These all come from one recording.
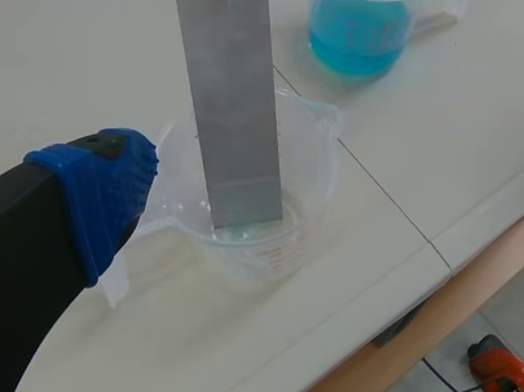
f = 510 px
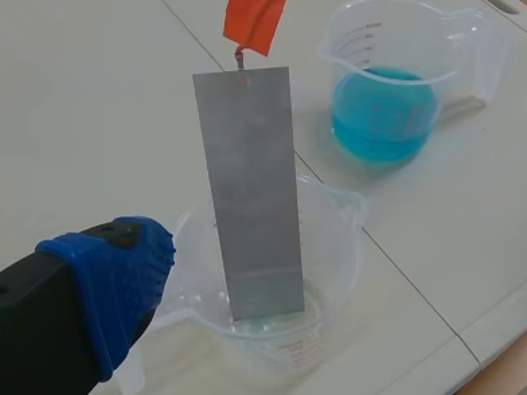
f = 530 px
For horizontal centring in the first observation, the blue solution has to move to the left.
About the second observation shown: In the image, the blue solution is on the right.
